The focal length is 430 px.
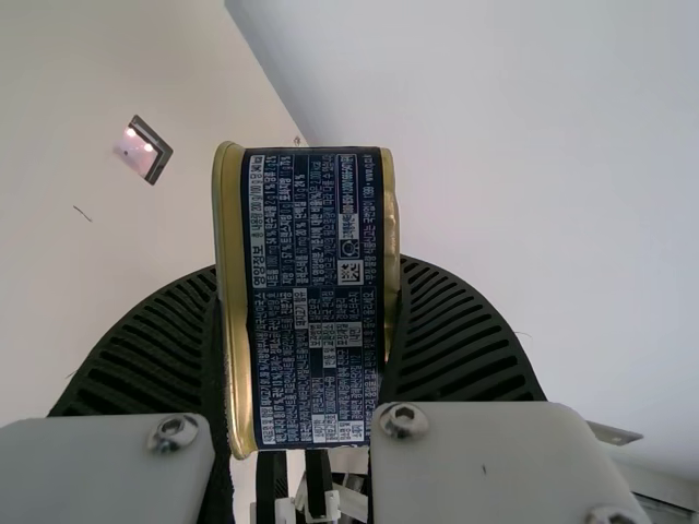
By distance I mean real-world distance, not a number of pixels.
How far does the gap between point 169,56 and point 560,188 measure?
601mm

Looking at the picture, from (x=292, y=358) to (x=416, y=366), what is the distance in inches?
1.51

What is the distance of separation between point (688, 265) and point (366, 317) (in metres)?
0.85

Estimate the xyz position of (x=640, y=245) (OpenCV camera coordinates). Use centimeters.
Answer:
(50.0, -1.8, 72.5)

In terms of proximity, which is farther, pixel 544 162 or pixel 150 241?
pixel 544 162

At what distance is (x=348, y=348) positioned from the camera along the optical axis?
11.2 cm

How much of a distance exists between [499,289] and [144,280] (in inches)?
30.31

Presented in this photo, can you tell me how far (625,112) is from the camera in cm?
54.9

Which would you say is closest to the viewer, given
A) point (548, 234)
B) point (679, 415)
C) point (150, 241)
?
point (150, 241)

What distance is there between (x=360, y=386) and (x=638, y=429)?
1440 millimetres

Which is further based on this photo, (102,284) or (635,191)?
(635,191)

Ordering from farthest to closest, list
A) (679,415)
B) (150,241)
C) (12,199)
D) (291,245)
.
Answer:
(679,415)
(150,241)
(12,199)
(291,245)

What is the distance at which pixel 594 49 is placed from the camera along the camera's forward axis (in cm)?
49.5

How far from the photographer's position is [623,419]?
1.20 meters

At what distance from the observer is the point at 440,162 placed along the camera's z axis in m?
0.73

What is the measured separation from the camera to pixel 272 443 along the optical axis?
115 millimetres

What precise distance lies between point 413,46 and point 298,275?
1.800 feet

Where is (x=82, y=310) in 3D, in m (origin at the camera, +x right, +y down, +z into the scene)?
(-0.292, 0.060, 0.461)

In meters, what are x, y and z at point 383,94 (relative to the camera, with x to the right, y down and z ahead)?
(0.052, -0.246, 0.650)

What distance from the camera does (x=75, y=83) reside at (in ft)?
1.36

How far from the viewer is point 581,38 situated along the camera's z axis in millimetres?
490

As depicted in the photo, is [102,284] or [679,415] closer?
[102,284]

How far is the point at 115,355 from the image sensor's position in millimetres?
87
